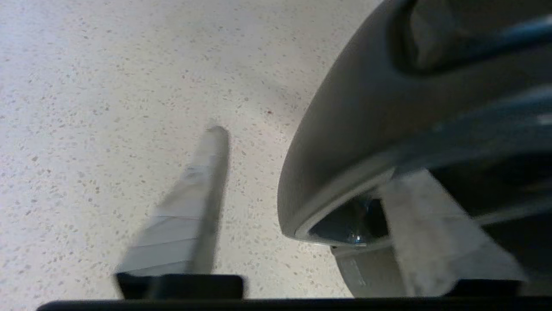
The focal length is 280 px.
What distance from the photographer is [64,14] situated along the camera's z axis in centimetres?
29.6

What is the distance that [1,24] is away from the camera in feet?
0.91

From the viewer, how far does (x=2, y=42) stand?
0.27 m
